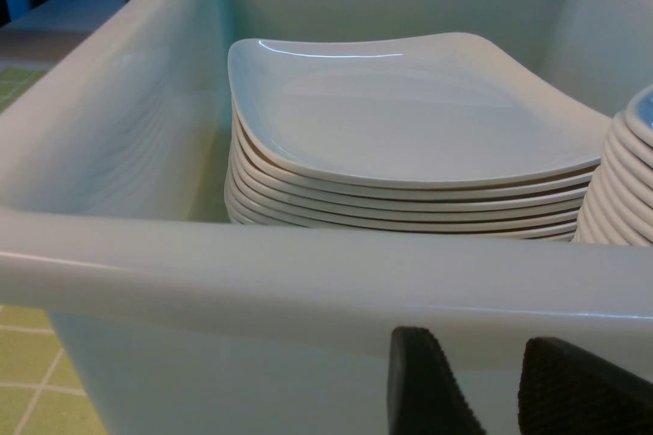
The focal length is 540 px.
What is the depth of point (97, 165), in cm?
23.0
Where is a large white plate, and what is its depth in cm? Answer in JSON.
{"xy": [414, 112], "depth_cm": 37.8}
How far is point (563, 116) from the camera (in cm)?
35.2
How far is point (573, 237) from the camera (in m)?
0.273
